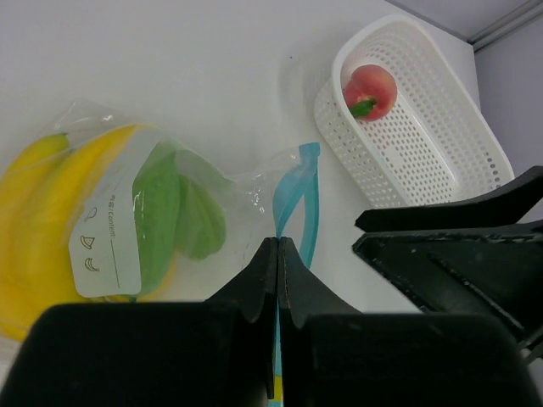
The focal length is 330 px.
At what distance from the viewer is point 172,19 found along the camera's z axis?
39.7 centimetres

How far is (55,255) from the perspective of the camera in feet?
0.698

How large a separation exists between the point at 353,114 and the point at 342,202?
0.405 feet

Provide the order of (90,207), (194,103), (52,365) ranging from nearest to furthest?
(52,365), (90,207), (194,103)

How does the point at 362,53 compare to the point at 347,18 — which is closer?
the point at 362,53

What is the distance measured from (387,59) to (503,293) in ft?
1.553

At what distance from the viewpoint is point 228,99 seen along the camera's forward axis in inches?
16.18

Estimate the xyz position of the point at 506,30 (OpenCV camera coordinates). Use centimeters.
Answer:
(48.0, -36.1, 68.3)

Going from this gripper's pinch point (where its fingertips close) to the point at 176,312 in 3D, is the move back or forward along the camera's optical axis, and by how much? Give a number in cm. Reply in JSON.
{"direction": "back", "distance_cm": 11.5}

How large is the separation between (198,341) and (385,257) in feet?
0.479

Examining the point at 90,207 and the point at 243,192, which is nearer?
the point at 90,207

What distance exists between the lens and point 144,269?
23.8cm

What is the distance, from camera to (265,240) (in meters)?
0.143

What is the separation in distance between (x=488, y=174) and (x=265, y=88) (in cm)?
39.8

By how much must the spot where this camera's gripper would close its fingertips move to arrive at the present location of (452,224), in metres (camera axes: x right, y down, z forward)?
(0.112, -0.006, 0.062)

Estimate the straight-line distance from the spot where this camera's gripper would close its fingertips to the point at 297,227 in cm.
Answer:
27.1

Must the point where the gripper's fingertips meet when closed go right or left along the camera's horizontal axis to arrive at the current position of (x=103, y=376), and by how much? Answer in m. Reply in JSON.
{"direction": "left", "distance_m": 0.017}

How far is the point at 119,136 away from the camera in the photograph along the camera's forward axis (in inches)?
10.05

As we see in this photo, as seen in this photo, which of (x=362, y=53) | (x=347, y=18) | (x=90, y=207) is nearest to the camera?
(x=90, y=207)

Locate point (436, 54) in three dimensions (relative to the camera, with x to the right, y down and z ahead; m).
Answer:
(0.242, -0.225, 0.494)

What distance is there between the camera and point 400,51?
514 mm

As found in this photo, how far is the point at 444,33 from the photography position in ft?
2.202

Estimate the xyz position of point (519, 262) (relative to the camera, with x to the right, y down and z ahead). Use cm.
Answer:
(10.9, 2.6, 14.6)

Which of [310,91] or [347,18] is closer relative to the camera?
[310,91]

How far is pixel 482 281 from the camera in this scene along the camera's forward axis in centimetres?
15.2

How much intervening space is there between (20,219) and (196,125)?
0.211 metres

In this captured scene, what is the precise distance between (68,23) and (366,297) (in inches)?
18.82
